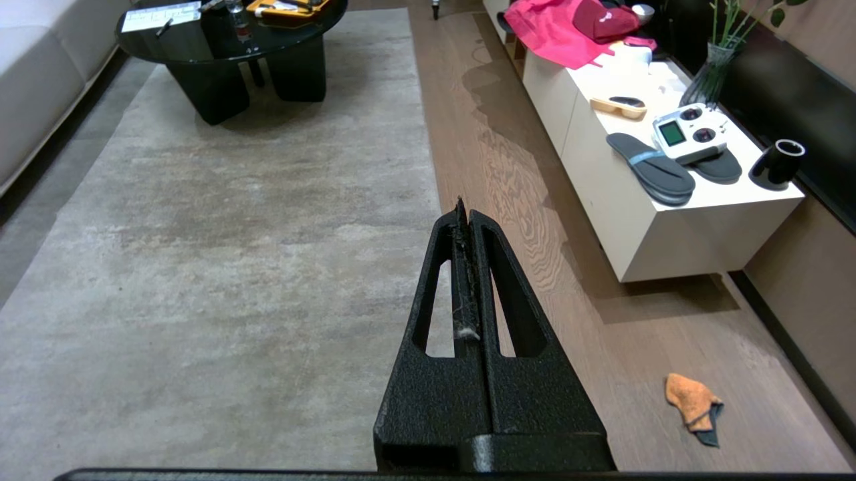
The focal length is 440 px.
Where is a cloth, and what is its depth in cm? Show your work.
Location: (691, 405)
Edge pixels: (683, 420), (711, 391)
Apparent size = sqrt((711 - 683)^2 + (420 - 391)^2) = 40 px
True size: about 10.2 cm
Depth = focal length * true size / apparent size = 440 * 10.2 / 40 = 112.2 cm
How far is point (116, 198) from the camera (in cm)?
169.2
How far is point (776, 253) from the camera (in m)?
1.22
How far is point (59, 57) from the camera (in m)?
1.86
